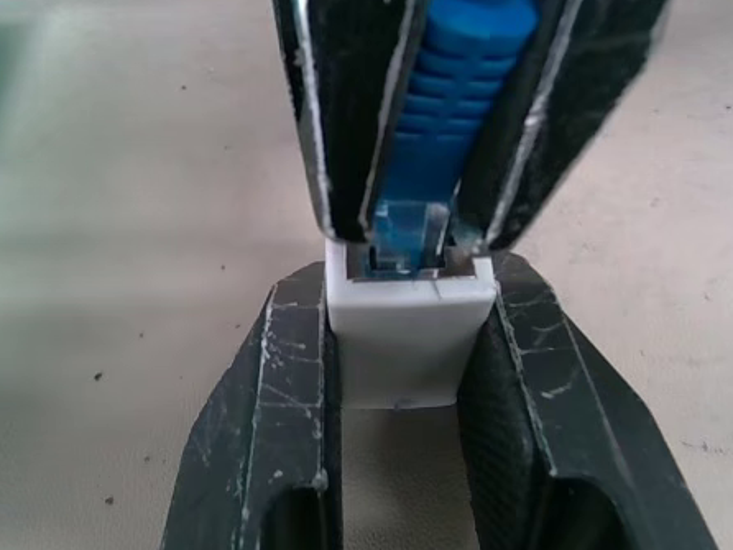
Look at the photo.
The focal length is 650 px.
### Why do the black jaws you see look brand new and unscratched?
They don't; the black jaws are visibly scratched and worn.

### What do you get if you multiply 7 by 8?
Fifty-six

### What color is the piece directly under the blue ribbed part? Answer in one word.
White

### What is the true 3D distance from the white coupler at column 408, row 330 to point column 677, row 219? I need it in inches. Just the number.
2.1

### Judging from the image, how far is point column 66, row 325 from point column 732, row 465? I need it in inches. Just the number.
3.6

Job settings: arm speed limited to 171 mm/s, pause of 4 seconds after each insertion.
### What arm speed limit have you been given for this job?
The arm speed is limited to 171 mm/s.

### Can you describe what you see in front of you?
Two pairs of scuffed black jaws meet over a pale surface dotted with small dark specks. The lower pair is around a white, block-shaped piece, and the upper pair is around a blue ribbed piece with a clear end that meets the top of the white one.

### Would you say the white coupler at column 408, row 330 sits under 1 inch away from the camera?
no

